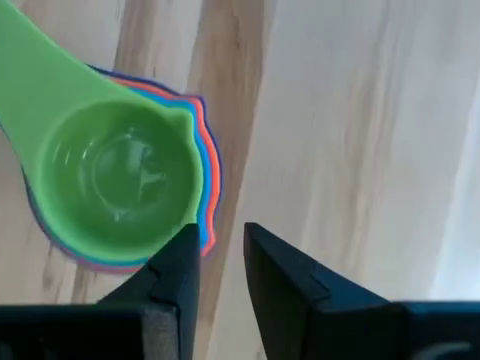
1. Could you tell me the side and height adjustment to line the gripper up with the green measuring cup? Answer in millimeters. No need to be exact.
49 mm to the left; 20 mm up
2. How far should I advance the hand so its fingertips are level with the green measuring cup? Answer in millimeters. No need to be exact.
About 42 mm
